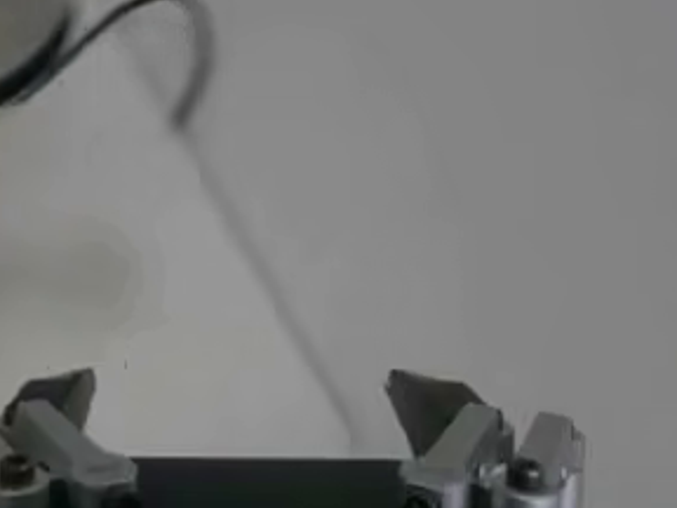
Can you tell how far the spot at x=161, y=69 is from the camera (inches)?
About 24.0in.

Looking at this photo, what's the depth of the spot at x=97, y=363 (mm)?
Its depth is about 419mm.

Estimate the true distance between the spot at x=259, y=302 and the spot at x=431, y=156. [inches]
Somewhere around 6.2in.

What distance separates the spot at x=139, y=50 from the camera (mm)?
Roughly 616mm.

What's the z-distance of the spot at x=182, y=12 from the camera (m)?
0.582m.

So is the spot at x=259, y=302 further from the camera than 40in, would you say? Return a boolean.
False

